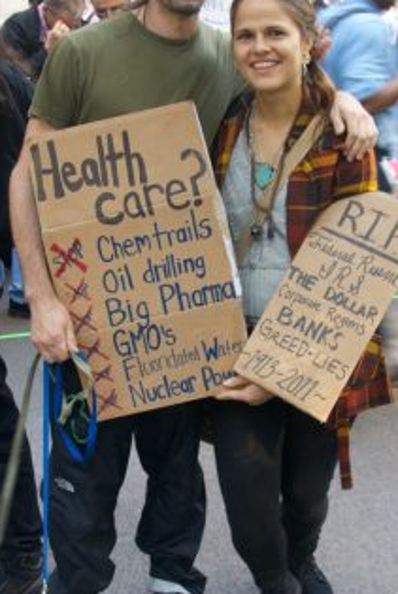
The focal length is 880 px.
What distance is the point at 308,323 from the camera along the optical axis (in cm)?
219

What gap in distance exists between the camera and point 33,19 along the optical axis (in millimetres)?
6217

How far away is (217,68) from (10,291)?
135 inches

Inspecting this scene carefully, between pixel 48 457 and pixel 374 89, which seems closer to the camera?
pixel 48 457

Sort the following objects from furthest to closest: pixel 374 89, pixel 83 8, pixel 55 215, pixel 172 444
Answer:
pixel 83 8 > pixel 374 89 > pixel 172 444 > pixel 55 215

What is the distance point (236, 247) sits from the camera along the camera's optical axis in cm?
228

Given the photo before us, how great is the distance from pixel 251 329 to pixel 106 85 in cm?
73

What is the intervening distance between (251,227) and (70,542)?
0.97 m

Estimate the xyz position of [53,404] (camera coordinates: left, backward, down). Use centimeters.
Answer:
(38, -231, 28)

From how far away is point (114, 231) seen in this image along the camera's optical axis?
2104 mm

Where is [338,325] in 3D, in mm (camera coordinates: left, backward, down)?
(-349, -2196, 70)

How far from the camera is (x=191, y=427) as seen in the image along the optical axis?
2.47 metres

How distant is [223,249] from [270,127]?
0.35 meters

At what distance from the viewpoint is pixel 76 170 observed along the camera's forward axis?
2.04 metres

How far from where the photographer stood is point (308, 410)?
7.07 feet

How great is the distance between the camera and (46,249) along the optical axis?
209 cm

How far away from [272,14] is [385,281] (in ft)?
2.32

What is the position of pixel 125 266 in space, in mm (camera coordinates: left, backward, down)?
(179, -2122, -74)

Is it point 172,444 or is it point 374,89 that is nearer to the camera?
point 172,444

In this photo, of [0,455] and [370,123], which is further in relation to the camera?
[0,455]

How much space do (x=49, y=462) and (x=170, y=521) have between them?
0.41 meters

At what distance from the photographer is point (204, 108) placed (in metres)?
2.27

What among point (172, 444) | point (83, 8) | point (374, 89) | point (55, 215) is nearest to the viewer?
point (55, 215)
